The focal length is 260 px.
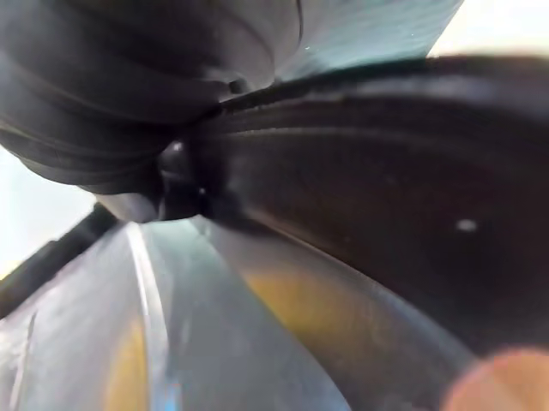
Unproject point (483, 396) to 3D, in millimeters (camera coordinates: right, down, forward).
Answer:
(54, 45, 63)

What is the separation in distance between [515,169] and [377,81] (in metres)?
0.04

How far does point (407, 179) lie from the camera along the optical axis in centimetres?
7.1

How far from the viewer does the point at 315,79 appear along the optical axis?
0.08 meters

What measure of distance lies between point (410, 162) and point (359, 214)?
0.75 inches

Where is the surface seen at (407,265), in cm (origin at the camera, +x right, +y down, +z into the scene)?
(3.9, 1.4, 7.2)

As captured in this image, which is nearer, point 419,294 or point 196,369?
point 419,294

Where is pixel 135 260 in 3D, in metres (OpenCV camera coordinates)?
(-0.067, 0.023, 0.132)

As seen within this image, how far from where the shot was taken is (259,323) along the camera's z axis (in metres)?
0.09

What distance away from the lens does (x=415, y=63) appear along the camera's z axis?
0.07 meters

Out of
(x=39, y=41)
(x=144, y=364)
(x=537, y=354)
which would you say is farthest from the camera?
(x=144, y=364)

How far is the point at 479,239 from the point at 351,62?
2.15 inches

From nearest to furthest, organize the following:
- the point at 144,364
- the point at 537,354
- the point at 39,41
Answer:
1. the point at 39,41
2. the point at 537,354
3. the point at 144,364

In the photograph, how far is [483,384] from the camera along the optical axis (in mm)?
64

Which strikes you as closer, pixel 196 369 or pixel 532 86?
pixel 532 86

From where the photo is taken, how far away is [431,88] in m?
0.07

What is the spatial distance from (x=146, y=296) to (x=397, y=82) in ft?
0.41

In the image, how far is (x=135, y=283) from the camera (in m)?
0.12

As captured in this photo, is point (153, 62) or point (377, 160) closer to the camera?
point (153, 62)

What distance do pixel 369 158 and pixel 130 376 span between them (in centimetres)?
12.2

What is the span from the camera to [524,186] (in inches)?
2.18

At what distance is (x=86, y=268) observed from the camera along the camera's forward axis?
5.42 inches

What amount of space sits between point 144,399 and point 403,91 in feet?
0.39
